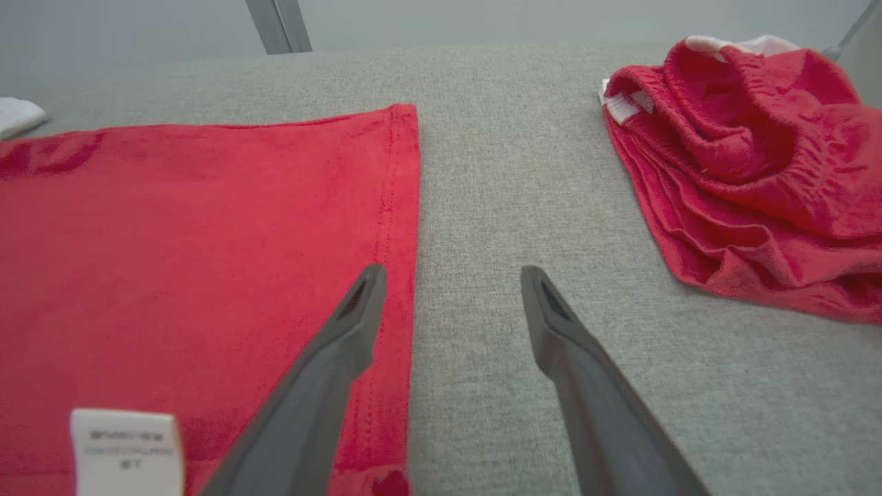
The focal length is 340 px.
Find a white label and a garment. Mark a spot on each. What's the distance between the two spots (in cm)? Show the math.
White label: at (127, 441), depth ≈ 8.4 cm
Garment: at (745, 133), depth ≈ 13.9 cm
Difference in the image plane ≈ 23.1 cm
Depth difference = 13.9 - 8.4 = 5.5 cm
Straight-line distance = √(difference in the image plane² + depth difference²) = √(23.1² + 5.5²) = 23.7 cm
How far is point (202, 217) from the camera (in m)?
0.16
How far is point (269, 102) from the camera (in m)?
0.22
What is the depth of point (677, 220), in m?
0.15
